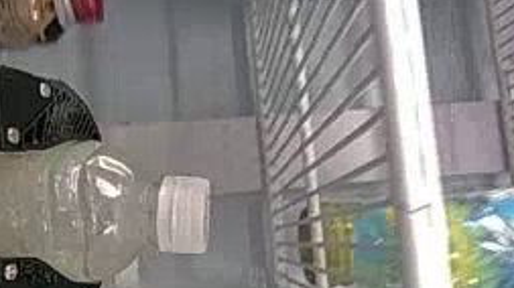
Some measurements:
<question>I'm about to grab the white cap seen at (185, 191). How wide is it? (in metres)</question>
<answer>Approximately 0.018 metres.</answer>
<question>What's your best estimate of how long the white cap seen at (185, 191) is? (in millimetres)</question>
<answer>Roughly 27 millimetres at its longest.</answer>
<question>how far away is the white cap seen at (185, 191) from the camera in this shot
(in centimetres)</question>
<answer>15.6 centimetres, roughly.</answer>
